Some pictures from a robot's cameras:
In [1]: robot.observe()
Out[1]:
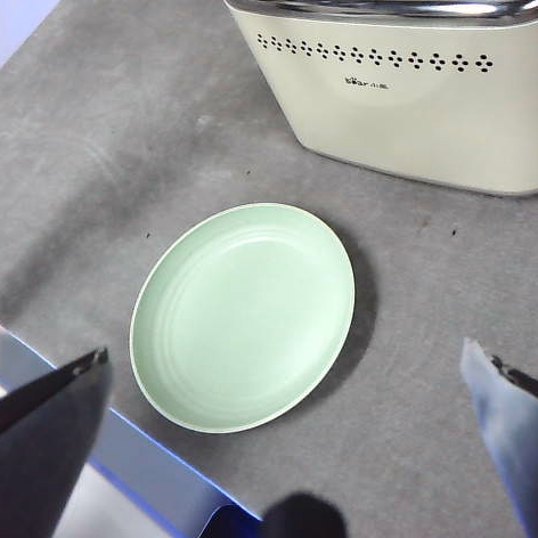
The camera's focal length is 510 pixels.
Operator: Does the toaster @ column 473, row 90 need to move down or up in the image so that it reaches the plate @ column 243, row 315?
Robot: Down
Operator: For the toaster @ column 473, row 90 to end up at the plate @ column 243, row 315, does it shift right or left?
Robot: Left
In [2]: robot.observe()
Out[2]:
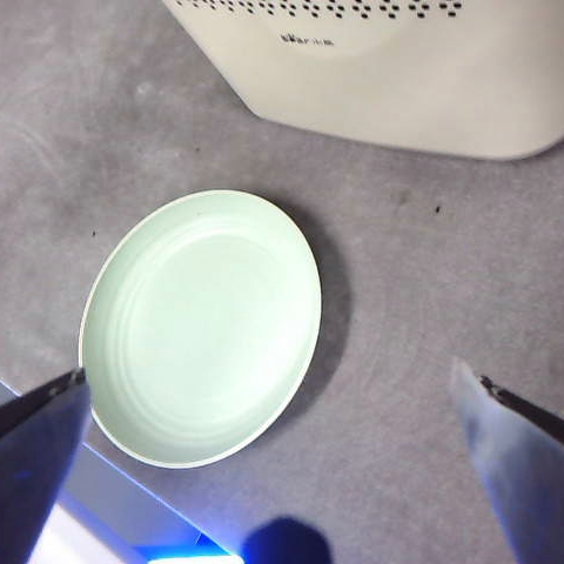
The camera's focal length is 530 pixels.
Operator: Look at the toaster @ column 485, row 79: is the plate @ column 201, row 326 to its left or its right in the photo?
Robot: Left
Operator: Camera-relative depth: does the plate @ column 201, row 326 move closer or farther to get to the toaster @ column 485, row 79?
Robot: Closer
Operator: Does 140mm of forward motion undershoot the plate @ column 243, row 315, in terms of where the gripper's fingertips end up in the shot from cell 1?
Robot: Yes
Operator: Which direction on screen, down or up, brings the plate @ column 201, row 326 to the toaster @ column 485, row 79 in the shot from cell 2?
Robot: Up
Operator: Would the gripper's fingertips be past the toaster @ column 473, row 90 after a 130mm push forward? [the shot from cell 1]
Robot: No
